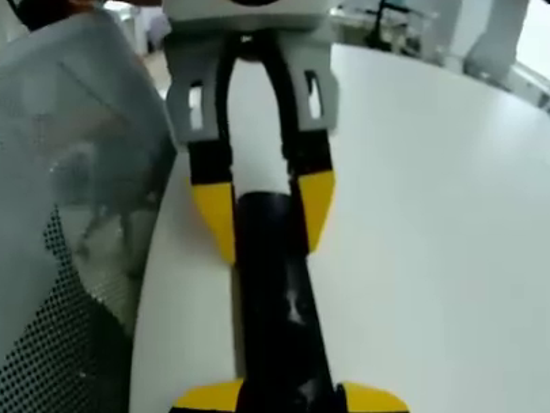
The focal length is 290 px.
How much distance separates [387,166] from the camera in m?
0.25

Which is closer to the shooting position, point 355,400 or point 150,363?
point 355,400

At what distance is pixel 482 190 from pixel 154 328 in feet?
1.03

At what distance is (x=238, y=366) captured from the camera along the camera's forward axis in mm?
122

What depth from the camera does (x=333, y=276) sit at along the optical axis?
0.542ft

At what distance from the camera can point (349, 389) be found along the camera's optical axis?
0.298ft

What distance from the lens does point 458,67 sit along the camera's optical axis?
2003 mm

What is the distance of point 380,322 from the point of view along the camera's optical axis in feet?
0.47

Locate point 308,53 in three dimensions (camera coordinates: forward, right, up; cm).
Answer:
(14.3, 1.8, 8.5)

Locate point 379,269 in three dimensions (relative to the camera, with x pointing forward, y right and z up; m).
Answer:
(0.170, 0.066, -0.039)

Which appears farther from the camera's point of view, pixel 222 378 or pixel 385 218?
pixel 385 218

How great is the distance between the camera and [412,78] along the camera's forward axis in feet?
1.65

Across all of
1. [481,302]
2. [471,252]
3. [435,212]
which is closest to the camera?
[481,302]

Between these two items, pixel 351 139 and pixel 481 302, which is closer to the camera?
pixel 481 302

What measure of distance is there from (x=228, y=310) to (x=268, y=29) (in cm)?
15.4

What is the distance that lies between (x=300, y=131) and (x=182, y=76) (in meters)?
0.07

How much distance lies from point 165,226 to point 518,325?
10.25 inches

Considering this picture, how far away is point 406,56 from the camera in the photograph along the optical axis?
1990 millimetres

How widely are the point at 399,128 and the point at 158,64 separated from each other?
331.7 centimetres

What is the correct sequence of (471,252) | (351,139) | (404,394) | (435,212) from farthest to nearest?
(351,139) > (435,212) > (471,252) > (404,394)

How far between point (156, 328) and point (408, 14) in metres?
2.10

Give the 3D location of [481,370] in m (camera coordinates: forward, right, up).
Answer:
(0.118, 0.124, -0.094)

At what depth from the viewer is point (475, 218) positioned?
0.694 ft
